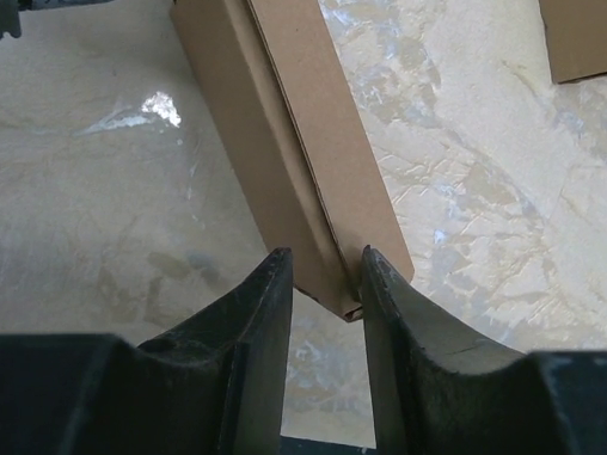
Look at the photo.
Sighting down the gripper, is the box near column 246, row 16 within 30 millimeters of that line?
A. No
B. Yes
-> A. No
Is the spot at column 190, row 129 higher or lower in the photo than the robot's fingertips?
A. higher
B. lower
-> A. higher
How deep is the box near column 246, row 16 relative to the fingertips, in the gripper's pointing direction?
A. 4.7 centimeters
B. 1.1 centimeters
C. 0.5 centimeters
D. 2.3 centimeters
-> A. 4.7 centimeters
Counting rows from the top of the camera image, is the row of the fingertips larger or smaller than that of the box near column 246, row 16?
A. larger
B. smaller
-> A. larger
